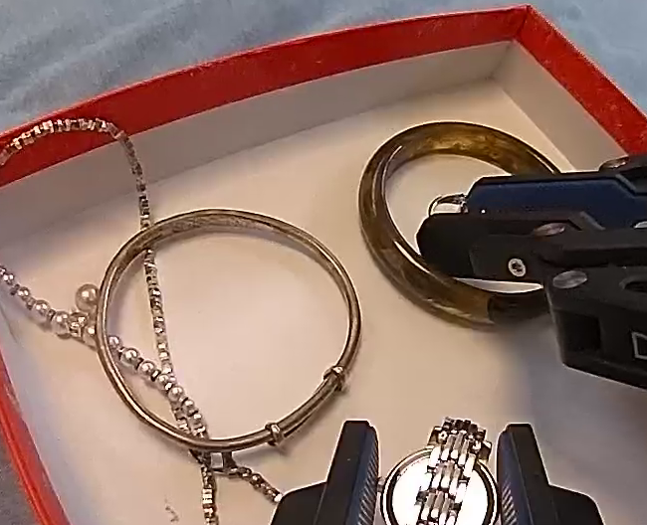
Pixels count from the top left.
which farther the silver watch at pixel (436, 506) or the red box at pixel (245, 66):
the red box
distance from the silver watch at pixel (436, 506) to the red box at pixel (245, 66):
12.7 centimeters
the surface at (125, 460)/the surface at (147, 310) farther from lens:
the surface at (147, 310)
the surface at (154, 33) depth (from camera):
21.4 centimeters
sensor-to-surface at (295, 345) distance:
16.2 centimeters
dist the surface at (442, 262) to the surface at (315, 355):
4.5 centimeters
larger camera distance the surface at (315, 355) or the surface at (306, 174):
the surface at (306, 174)
